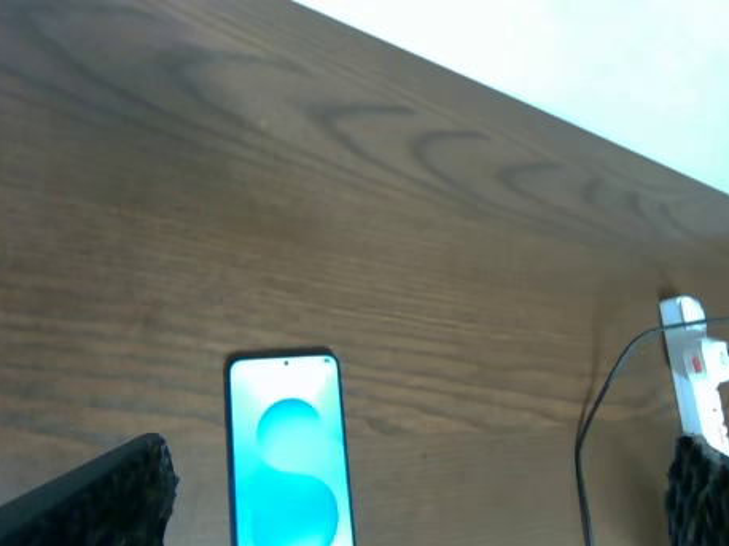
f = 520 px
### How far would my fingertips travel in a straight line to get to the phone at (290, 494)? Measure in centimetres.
About 25.5 cm.

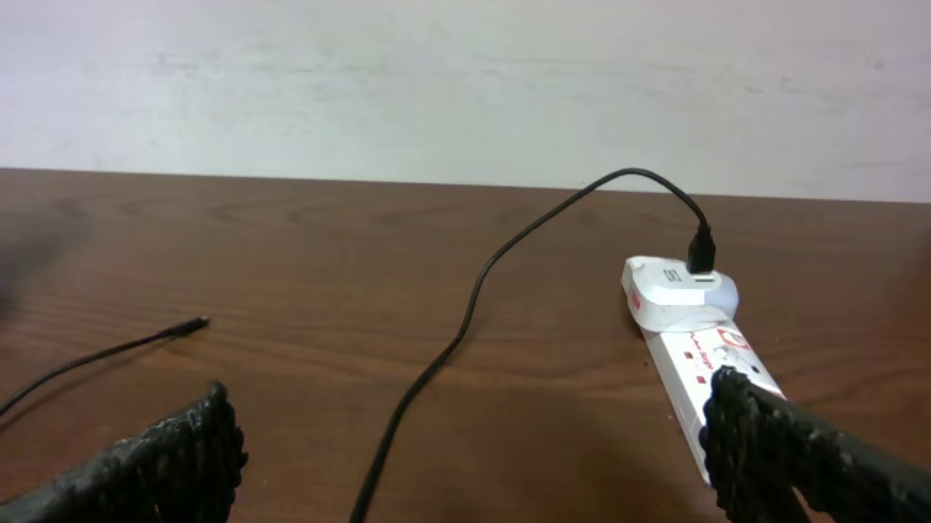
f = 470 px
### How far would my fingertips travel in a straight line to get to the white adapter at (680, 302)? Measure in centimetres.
About 27.4 cm.

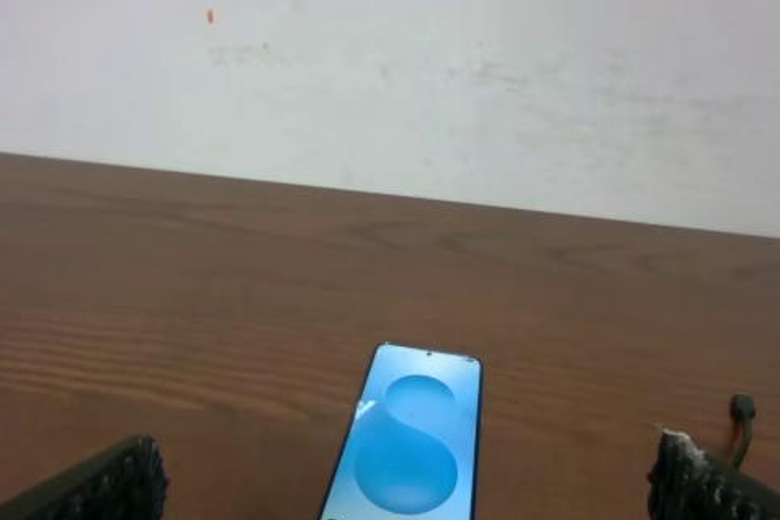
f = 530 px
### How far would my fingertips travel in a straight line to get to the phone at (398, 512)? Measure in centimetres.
About 18.0 cm.

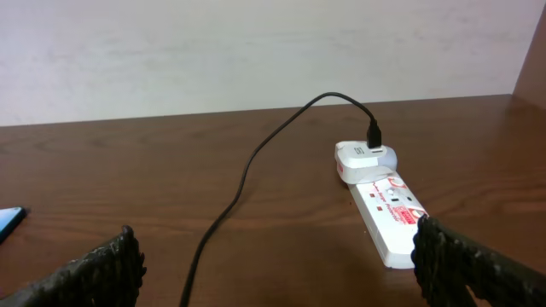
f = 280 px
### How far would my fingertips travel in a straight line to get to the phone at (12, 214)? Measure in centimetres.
About 42.1 cm.

